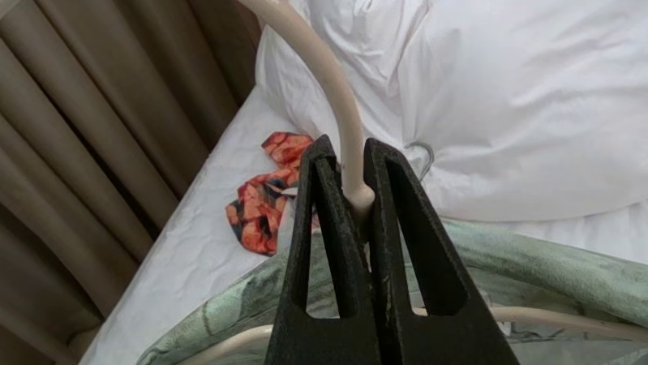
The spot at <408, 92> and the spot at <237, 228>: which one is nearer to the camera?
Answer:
The spot at <408, 92>.
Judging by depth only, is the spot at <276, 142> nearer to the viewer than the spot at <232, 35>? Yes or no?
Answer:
Yes.
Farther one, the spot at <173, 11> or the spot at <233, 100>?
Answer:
The spot at <233, 100>.
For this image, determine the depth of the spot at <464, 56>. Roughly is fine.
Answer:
81 cm.
